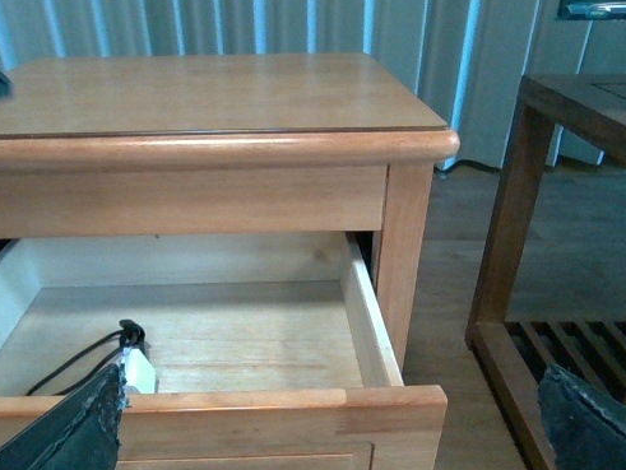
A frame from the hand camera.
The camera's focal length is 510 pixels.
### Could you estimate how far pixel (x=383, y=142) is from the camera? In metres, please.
Around 0.401 meters.

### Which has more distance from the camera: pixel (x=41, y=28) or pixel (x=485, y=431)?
Pixel (x=41, y=28).

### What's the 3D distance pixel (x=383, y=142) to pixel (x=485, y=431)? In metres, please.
Around 0.548 meters.

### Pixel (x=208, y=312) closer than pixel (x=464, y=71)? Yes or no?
Yes.

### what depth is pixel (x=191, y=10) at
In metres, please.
Around 1.437 meters.

